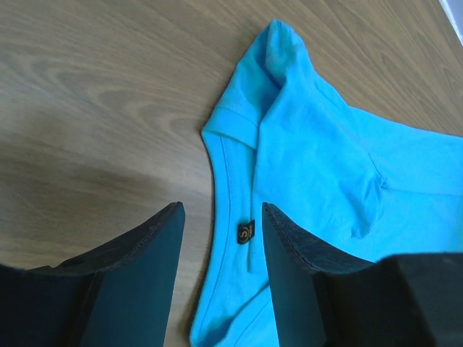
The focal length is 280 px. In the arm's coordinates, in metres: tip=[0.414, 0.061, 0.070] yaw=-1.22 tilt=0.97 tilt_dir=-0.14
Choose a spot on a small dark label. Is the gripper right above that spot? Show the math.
Small dark label: pixel (244, 229)
Where the gripper would land: (178, 196)
Gap right in the image ≈ 0.051 m
Gap up in the image ≈ -0.029 m
Image right, in the arm's axes = (cos(yaw), sin(yaw)) = (cos(-1.22), sin(-1.22)) = (0.344, -0.939)
Image up, in the arm's axes = (-sin(yaw), cos(yaw)) = (0.939, 0.344)
Move = gap right * image right + gap up * image up = 0.051 * (0.344, -0.939) + (-0.029) * (0.939, 0.344) = (-0.010, -0.058) m
Target = tip + move = (0.414, 0.061) + (-0.010, -0.058) = (0.404, 0.003) m
Length of the move = sqrt((-0.010)^2 + (-0.058)^2) = 0.059 m
Lined up (within 0.02 m)? 0.059 >= 0.02, so no
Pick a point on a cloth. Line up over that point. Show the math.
Cloth: pixel (370, 182)
Where the gripper would land: (178, 196)
Gap right in the image ≈ 0.217 m
Gap up in the image ≈ -0.002 m
Image right, in the arm's axes = (cos(yaw), sin(yaw)) = (cos(-1.22), sin(-1.22)) = (0.344, -0.939)
Image up, in the arm's axes = (-sin(yaw), cos(yaw)) = (0.939, 0.344)
Move = gap right * image right + gap up * image up = 0.217 * (0.344, -0.939) + (-0.002) * (0.939, 0.344) = (0.073, -0.204) m
Target = tip + move = (0.414, 0.061) + (0.073, -0.204) = (0.487, -0.143) m
Length of the move = sqrt(0.073^2 + (-0.204)^2) = 0.217 m
Lined up before the move (within 0.02 m)? 0.217 >= 0.02, so no
